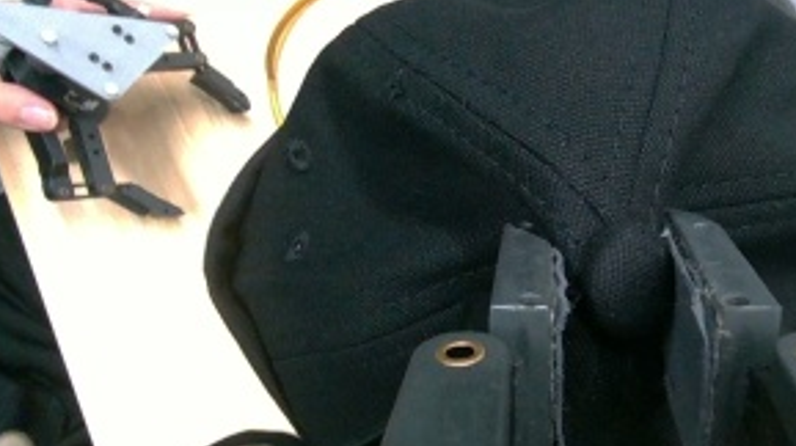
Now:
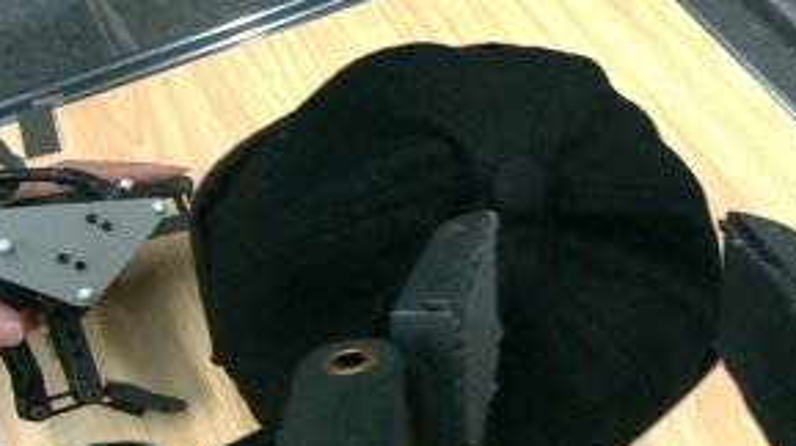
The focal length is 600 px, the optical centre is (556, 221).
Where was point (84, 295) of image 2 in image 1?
[110, 91]
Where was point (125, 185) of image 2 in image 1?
[142, 11]
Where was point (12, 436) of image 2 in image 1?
[33, 224]
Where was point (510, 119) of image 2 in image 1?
moved
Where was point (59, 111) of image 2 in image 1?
out of view
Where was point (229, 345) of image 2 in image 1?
moved
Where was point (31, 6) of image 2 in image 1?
out of view
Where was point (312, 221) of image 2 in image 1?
moved
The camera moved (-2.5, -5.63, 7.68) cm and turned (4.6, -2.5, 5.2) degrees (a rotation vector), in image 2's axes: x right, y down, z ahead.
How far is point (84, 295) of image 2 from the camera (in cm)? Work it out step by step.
In image 1: (110, 91)
Lens distortion: small
With the camera's turn undone = (110, 91) rotated by (-4.6, 2.5, -5.2) degrees = (147, 182)
Parallax in y = 182 - 295 = -113 px
Pixels from centre = 182 - 221 = -39 px
Depth = (focal length · move down - pixels from centre · move ahead) / parallax = (600 · (-5.63) - (-39) · 7.68) / (-113) = (-3378 - (-299.52)) / (-113) = -3078.48 / (-113) = 27.2 cm
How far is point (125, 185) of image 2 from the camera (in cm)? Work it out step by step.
In image 1: (142, 11)
Lens distortion: small
With the camera's turn undone = (142, 11) rotated by (-4.6, 2.5, -5.2) degrees = (174, 104)
Parallax in y = 104 - 185 = -81 px
Pixels from centre = 104 - 221 = -117 px
Depth = (focal length · move down - pixels from centre · move ahead) / parallax = (600 · (-5.63) - (-117) · 7.68) / (-81) = (-3378 - (-898.56)) / (-81) = -2479.44 / (-81) = 30.6 cm
